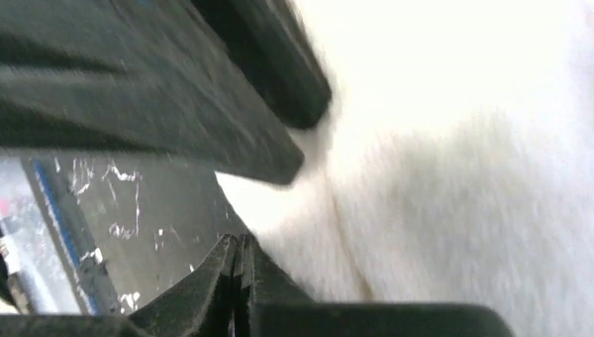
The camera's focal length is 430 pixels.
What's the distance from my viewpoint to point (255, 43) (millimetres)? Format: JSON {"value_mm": 93}
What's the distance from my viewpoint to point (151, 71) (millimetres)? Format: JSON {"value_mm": 69}
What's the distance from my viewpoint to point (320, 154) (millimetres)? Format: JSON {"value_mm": 108}
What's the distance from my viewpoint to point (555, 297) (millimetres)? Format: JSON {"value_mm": 74}
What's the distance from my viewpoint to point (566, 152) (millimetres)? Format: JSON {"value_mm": 70}
